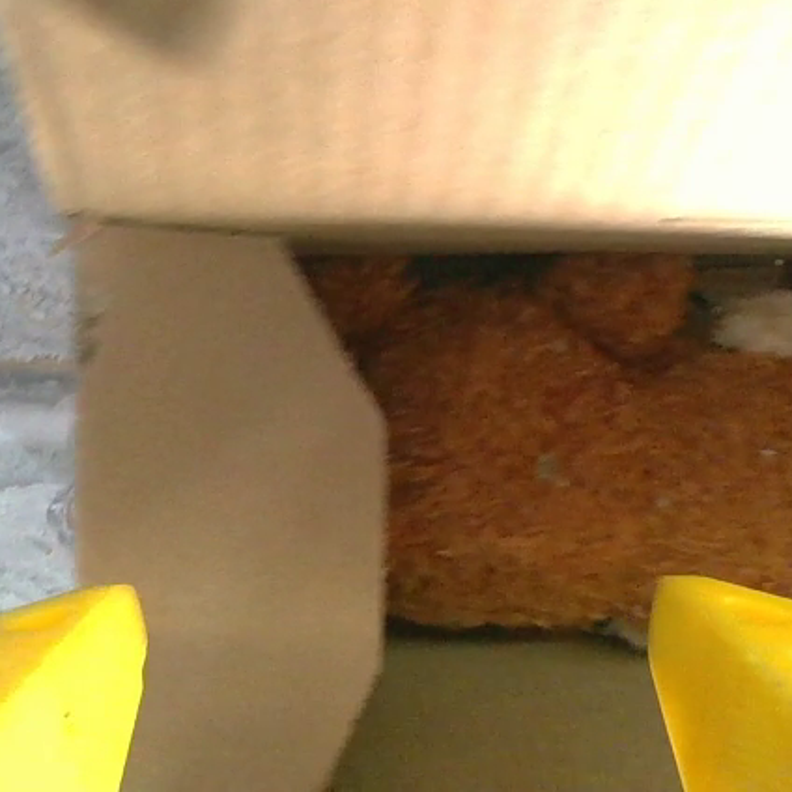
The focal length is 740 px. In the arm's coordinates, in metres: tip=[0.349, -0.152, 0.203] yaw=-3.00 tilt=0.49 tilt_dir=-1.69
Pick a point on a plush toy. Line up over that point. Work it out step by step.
Plush toy: at (591, 447)
Where the gripper would land: (327, 447)
Gap right in the picture ~ 0.063 m
Gap up in the picture ~ 0.010 m
Picture right, in the arm's axes = (cos(yaw), sin(yaw)) = (cos(-3.00), sin(-3.00)) = (-0.990, -0.141)
Picture up, in the arm's axes = (-sin(yaw), cos(yaw)) = (0.141, -0.990)
Move = gap right * picture right + gap up * picture up = 0.063 * (-0.990, -0.141) + 0.010 * (0.141, -0.990) = (-0.061, -0.019) m
Goal = tip + move = (0.349, -0.152) + (-0.061, -0.019) = (0.288, -0.171) m
Length of the move = sqrt((-0.061)**2 + (-0.019)**2) = 0.064 m
Lined up before moving (within 0.02 m)? 0.064 >= 0.02, so no
